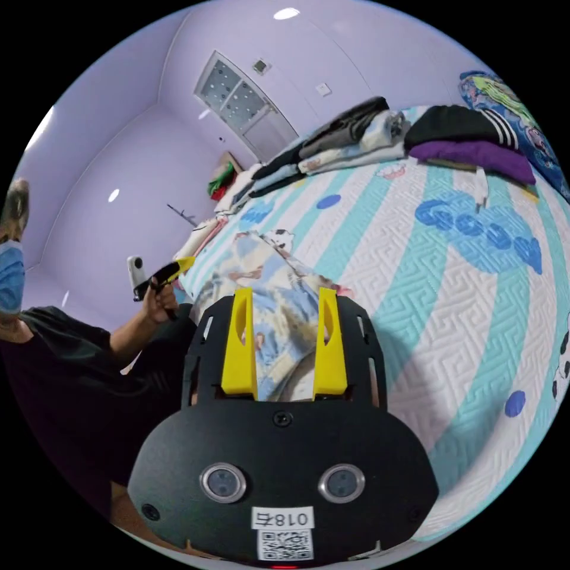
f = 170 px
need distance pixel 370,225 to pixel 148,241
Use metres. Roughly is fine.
3.15 m
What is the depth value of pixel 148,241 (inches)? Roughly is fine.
85 in
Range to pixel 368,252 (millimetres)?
273 mm
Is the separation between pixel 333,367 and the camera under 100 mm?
Yes
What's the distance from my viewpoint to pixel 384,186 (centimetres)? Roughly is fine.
33 cm
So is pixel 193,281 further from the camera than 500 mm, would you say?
Yes
